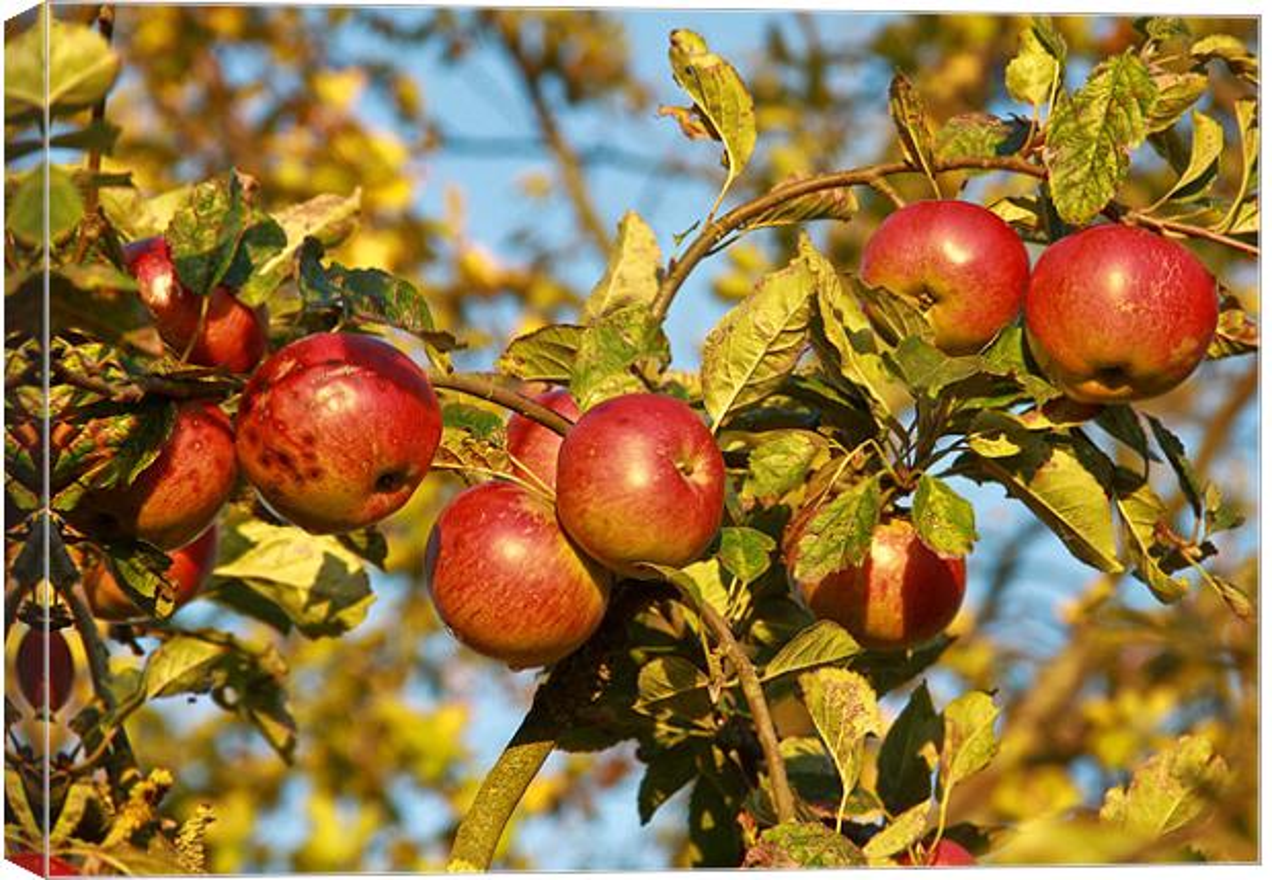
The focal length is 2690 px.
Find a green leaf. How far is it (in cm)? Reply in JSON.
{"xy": [717, 99], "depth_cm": 105.4}
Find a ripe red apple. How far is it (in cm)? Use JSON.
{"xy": [337, 431], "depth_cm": 93.2}
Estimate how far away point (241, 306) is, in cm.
98.2
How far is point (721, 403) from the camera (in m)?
0.983
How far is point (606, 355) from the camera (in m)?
0.970
